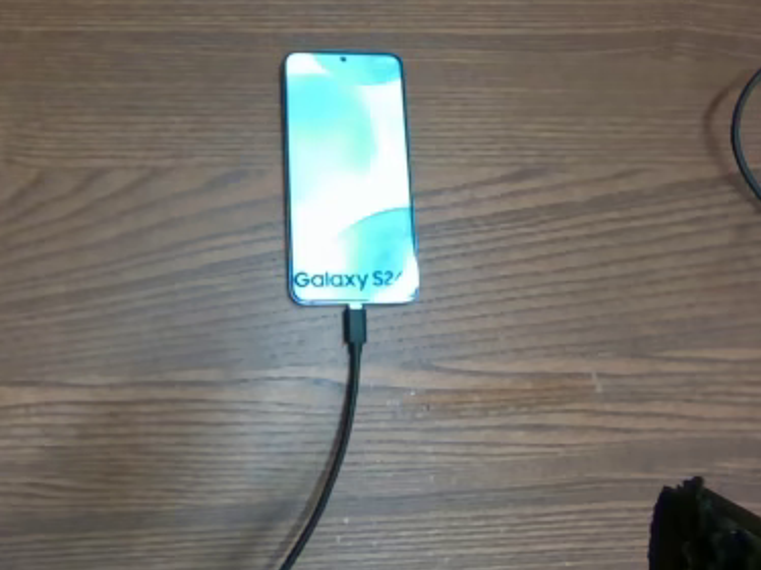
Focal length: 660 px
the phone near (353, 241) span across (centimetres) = 7.4
